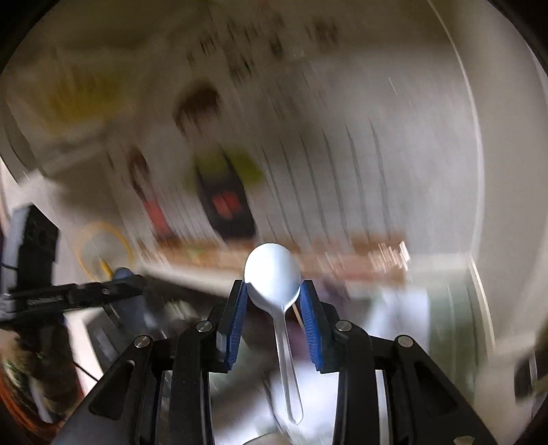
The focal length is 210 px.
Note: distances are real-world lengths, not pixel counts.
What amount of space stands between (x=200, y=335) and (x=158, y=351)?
0.02 metres

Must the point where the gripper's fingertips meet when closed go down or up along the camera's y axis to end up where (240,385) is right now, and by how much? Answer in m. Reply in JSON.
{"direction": "down", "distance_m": 0.216}

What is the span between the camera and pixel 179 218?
0.63 m

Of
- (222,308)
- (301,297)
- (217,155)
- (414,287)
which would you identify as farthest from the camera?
(217,155)

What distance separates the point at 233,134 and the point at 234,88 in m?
0.10

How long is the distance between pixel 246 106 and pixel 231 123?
51 millimetres

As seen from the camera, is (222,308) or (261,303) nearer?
(222,308)

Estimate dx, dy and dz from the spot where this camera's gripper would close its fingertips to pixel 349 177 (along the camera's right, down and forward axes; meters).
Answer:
(0.127, -0.129, 0.198)

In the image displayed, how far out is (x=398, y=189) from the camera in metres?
0.29

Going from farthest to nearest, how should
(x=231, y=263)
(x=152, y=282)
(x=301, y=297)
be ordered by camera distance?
1. (x=152, y=282)
2. (x=231, y=263)
3. (x=301, y=297)

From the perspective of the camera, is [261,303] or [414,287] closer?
[261,303]

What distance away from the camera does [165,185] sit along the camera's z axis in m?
0.59

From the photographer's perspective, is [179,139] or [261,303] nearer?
[261,303]

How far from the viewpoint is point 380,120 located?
0.841 ft

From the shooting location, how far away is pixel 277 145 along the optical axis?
361 millimetres

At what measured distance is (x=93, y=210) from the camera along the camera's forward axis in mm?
800

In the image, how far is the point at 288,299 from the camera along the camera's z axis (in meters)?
0.12

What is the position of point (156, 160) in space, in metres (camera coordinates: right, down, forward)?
(-0.362, -0.223, 0.550)

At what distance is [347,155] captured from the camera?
31.1 centimetres

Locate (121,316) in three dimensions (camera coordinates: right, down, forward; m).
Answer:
(-0.520, 0.287, 0.537)

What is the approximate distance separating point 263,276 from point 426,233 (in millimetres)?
329

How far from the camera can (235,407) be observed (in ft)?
0.78

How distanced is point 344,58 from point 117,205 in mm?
1171

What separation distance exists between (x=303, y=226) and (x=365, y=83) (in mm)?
292

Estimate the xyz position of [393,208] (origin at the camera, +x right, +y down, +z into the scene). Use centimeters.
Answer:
(20.3, -4.0, 31.5)

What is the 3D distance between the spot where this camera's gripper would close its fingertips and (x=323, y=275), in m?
0.34

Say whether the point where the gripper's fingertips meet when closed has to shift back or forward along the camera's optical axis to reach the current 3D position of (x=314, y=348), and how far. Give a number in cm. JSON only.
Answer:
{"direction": "back", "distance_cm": 5.4}
